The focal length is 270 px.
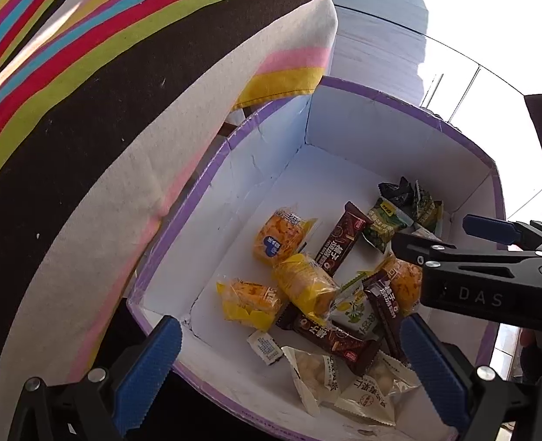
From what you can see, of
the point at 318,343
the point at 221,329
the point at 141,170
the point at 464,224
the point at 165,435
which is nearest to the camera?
the point at 141,170

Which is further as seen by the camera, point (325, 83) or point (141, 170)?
point (325, 83)

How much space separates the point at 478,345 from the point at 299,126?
0.301m

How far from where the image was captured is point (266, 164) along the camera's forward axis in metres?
0.294

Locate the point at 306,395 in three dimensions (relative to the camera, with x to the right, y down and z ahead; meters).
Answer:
(0.027, 0.142, 0.185)

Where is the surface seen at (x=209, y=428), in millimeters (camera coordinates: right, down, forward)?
(-54, 166, 166)

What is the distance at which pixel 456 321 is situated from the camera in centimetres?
19.5

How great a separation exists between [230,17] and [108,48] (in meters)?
0.072

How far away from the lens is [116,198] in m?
0.108

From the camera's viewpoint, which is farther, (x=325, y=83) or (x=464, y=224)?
(x=325, y=83)

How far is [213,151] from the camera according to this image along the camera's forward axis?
0.225 metres

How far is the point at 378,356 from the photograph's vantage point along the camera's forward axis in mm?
216

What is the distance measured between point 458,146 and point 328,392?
0.298 m

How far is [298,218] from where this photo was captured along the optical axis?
0.269 metres

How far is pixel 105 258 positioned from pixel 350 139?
305 mm

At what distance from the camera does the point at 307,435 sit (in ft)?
0.397

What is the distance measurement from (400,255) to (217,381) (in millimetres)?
144

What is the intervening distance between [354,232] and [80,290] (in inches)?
9.72

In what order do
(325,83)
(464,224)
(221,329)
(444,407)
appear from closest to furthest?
1. (444,407)
2. (464,224)
3. (221,329)
4. (325,83)

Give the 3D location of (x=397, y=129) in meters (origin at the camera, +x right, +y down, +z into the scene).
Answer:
(0.148, -0.112, 0.283)

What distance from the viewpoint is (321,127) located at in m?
0.331

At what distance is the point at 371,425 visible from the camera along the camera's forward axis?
18.1 cm
